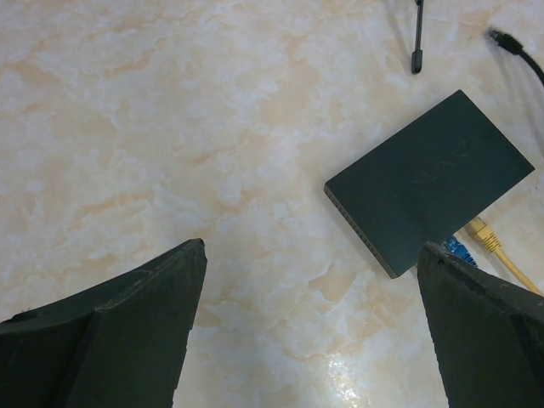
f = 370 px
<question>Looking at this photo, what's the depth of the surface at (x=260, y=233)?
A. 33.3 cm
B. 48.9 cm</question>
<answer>A</answer>
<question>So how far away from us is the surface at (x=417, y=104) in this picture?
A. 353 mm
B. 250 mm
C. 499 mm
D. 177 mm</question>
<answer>A</answer>
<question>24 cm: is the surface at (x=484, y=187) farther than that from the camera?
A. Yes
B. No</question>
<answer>A</answer>
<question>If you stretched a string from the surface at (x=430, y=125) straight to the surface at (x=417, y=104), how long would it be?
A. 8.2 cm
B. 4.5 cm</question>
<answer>B</answer>
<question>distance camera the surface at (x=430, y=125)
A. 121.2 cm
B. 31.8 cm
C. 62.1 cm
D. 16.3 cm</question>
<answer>B</answer>
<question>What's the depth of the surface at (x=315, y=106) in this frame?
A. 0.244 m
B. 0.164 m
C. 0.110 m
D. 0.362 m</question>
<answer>D</answer>
